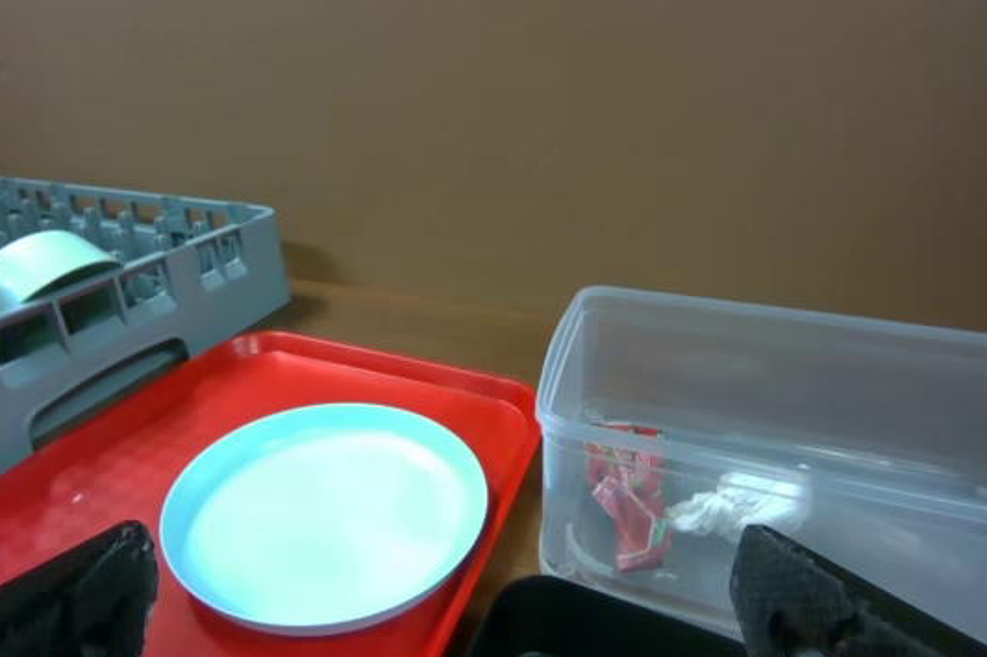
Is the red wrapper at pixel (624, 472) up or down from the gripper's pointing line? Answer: down
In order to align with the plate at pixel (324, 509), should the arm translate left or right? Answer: left
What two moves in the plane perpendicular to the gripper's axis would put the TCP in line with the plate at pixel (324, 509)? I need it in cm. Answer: left 7.3 and down 17.7
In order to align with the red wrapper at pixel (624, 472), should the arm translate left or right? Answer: right
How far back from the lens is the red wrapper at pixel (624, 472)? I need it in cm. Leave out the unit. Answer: 27.5
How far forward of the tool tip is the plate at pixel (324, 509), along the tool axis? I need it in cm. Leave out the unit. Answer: 21.2
